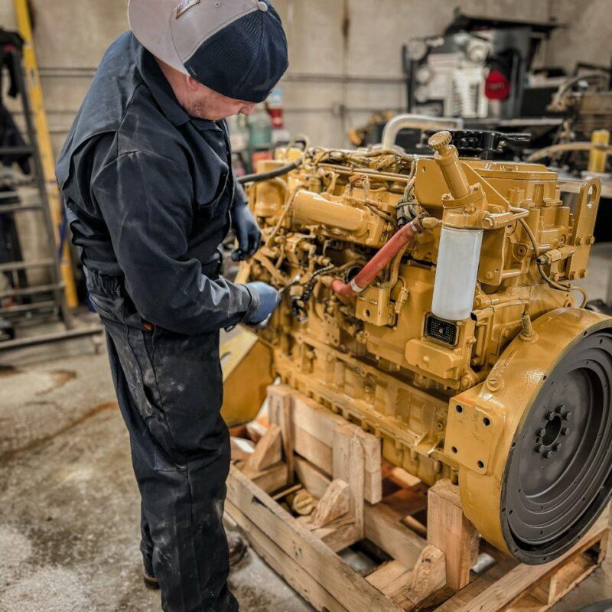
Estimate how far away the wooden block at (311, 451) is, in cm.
230.5
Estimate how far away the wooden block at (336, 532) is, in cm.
202.7
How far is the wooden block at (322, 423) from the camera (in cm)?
223.0
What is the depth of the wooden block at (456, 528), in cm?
172.2
